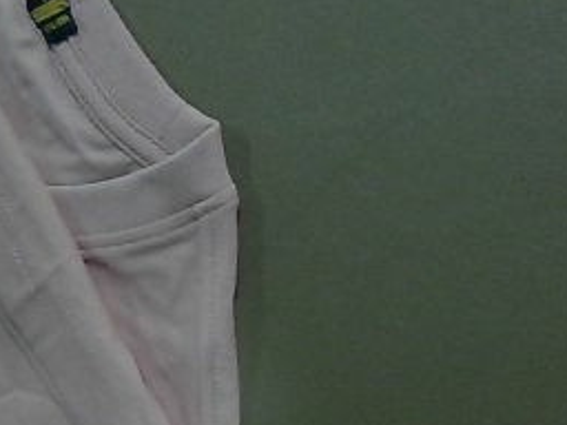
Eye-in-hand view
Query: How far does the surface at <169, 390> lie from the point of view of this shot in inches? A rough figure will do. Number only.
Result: 12
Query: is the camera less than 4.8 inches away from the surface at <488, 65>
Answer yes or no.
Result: no
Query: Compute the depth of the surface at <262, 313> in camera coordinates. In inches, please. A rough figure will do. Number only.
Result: 12
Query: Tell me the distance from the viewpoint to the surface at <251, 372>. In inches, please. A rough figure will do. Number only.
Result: 12
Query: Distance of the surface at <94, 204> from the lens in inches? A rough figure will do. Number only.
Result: 12
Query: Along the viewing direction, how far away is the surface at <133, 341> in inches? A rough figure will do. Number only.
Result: 12
